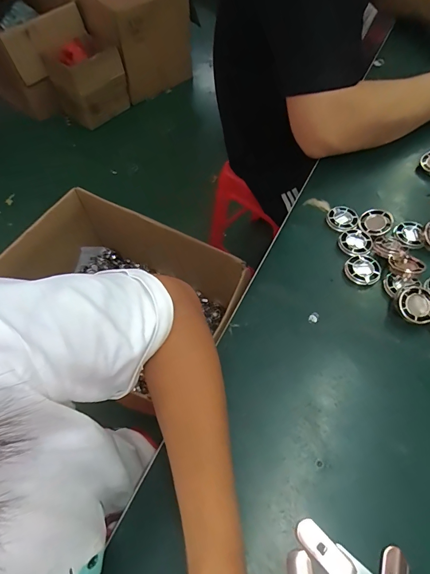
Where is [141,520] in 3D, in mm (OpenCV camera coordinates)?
(-63, 199, 297)

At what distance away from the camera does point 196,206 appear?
5.106ft

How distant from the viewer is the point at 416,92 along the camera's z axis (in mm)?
483

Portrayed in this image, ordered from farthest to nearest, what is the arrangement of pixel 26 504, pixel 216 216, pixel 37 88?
1. pixel 37 88
2. pixel 216 216
3. pixel 26 504

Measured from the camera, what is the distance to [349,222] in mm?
444

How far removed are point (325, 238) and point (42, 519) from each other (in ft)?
1.276

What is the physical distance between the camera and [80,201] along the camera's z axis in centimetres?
100.4

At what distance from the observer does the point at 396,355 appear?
364 millimetres

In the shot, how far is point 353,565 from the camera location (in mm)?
269

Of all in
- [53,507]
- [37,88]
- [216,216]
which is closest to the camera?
[53,507]

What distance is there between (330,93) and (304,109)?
0.037 m

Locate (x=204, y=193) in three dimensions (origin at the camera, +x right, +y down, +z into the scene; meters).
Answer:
(-0.045, -0.407, 1.509)

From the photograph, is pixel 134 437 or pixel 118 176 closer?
pixel 134 437

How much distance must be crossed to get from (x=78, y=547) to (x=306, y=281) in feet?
1.030

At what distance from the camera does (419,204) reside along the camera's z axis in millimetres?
479

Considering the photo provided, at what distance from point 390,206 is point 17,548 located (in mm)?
527

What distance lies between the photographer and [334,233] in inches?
17.51

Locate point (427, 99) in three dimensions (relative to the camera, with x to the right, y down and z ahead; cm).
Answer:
(30.1, -26.6, 49.4)

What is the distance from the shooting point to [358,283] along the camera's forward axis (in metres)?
0.401

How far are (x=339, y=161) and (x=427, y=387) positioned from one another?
13.28 inches

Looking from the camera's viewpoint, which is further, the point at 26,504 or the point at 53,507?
the point at 53,507

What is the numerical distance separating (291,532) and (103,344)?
0.220 m

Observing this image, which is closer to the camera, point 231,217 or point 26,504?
point 26,504
